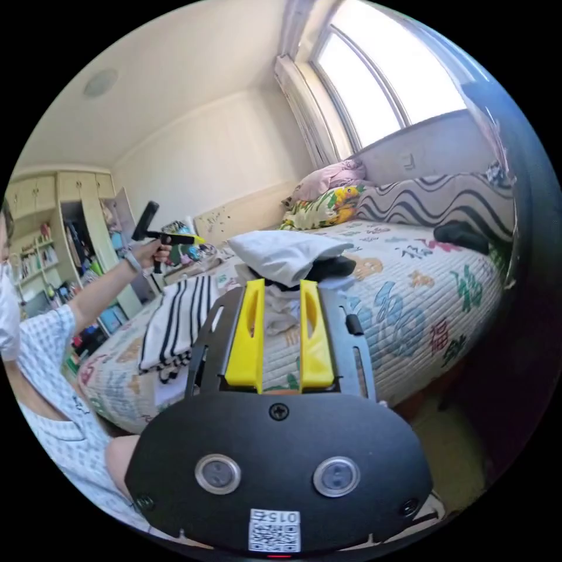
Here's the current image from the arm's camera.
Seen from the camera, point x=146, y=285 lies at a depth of 2.75 metres.
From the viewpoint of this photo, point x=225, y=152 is 2.02 metres away.
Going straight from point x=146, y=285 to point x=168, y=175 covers 2.22 metres.
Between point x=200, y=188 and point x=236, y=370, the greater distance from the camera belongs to point x=200, y=188.
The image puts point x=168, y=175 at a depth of 2.05 metres.
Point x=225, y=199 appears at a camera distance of 2.32 metres.
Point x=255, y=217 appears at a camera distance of 2.42 metres.
